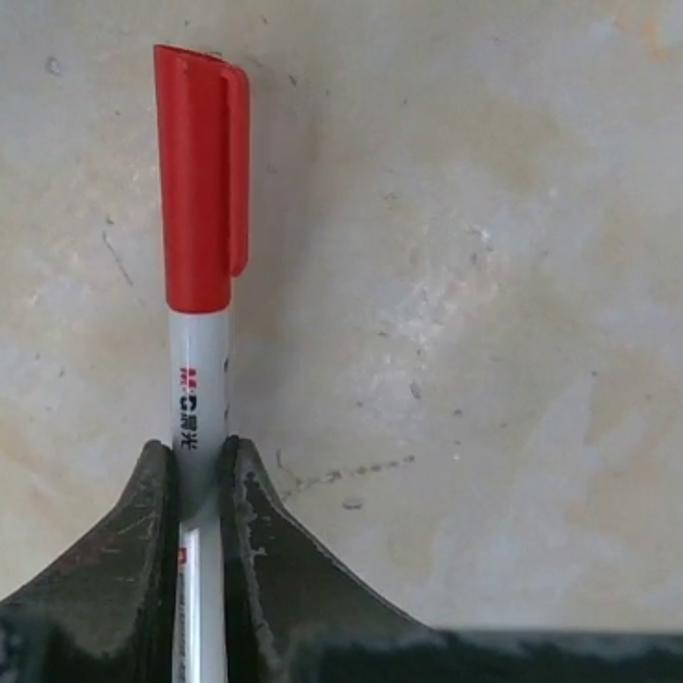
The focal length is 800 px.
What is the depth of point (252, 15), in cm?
14.0
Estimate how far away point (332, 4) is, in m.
0.139
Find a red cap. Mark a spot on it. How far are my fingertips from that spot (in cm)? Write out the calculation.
Where the fingertips would meet: at (208, 456), depth ≈ 14.9 cm
Red cap: at (204, 91), depth ≈ 12.0 cm
Forward = object depth - fingertip depth = 12.0 - 14.9 = -2.9 cm
Right of the fingertips ≈ 0.0 cm
Down from the fingertips ≈ -5.8 cm
Straight-line distance = √(forward² + right² + down²) = √((-2.9)² + 0.0² + (-5.8)²) = 6.5 cm
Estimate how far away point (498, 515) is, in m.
0.164
